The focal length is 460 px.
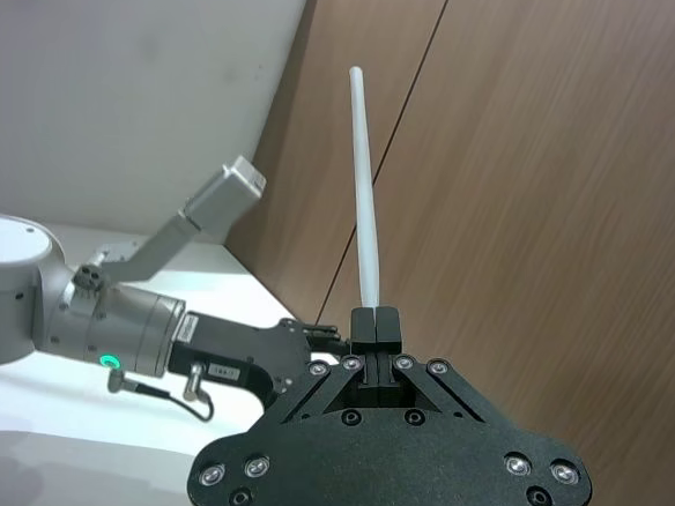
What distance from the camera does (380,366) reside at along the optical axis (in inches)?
6.15

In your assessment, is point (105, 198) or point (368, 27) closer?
point (368, 27)

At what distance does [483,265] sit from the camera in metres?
0.57

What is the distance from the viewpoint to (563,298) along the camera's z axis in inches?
18.91

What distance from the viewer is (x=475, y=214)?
23.48 inches

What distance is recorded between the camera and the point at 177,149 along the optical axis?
3.469ft

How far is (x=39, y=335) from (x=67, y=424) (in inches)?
7.76

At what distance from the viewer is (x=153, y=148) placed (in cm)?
102.1

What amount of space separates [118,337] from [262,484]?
234 millimetres

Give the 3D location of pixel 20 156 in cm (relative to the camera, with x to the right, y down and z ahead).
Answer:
(-61.4, -18.7, 88.0)

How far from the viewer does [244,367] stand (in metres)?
0.32

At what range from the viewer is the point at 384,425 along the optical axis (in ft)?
0.39

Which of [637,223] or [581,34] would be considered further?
[581,34]

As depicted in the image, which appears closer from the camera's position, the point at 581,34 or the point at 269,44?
the point at 581,34

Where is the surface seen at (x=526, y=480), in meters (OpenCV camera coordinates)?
(0.042, 0.051, 0.100)

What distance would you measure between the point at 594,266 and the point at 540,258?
6.1cm

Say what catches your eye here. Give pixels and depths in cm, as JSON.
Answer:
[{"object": "plain white wall", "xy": [135, 91], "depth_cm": 94.8}]

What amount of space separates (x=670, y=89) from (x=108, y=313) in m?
0.54
